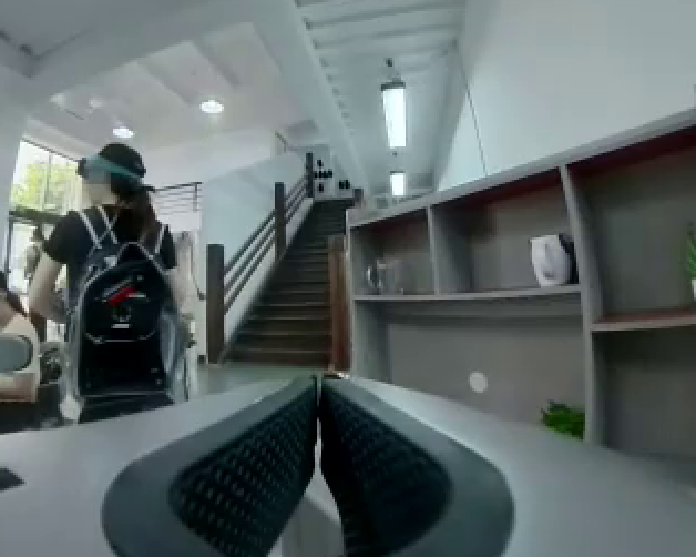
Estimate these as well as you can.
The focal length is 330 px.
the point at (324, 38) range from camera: 6.9 ft
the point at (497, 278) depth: 2.5 ft
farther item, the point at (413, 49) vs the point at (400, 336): the point at (413, 49)
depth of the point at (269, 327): 13.2 ft
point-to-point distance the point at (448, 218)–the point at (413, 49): 7.4 ft
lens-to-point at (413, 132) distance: 12.5 ft
